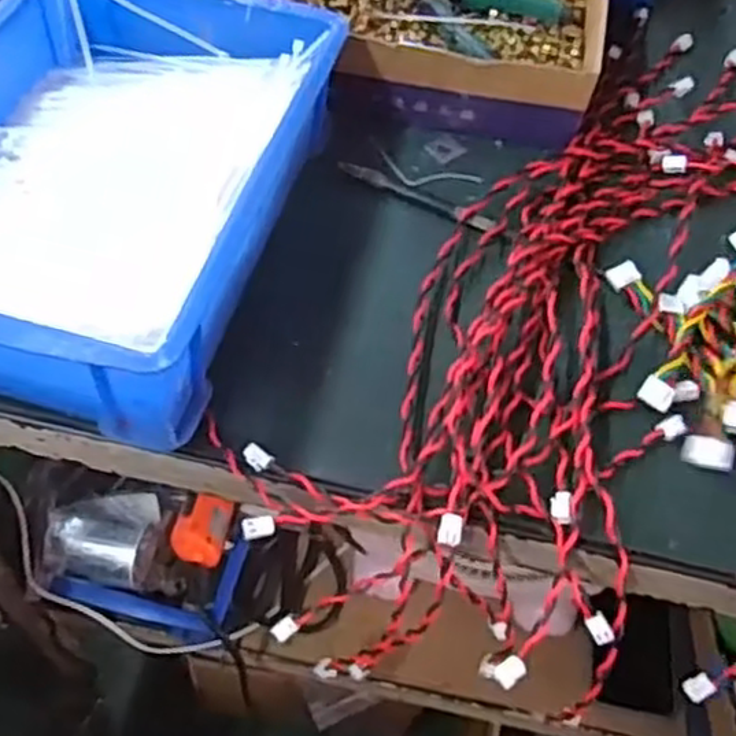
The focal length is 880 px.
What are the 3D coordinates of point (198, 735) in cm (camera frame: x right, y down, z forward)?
(-21.0, 45.2, 109.2)

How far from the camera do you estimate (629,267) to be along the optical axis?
0.55 meters

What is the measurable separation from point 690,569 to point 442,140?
1.061ft

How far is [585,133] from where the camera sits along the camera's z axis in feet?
2.01

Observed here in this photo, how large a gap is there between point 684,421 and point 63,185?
0.38 meters

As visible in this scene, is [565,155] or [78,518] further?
[78,518]

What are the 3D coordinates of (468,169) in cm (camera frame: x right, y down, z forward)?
(7.0, -14.0, 62.0)

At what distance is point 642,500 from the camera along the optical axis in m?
0.48

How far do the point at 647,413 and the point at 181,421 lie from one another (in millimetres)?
259

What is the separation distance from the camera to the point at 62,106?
547 millimetres

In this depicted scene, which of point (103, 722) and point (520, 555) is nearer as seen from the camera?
point (520, 555)

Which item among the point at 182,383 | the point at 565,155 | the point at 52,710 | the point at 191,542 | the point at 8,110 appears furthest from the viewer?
the point at 52,710

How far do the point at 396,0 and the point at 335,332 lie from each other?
0.30 m

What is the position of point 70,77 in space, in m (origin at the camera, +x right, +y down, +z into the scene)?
(-0.202, -0.197, 0.588)

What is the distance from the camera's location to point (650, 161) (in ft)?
2.01

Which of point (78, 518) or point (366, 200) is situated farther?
point (78, 518)

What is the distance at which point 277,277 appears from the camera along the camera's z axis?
535mm

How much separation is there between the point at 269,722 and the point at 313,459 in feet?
2.43

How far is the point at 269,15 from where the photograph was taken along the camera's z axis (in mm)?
556

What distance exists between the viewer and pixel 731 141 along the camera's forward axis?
24.96 inches

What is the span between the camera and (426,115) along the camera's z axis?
0.61 metres

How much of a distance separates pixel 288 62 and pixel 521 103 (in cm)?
15.8

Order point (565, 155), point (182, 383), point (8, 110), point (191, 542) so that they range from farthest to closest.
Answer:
point (191, 542)
point (565, 155)
point (8, 110)
point (182, 383)
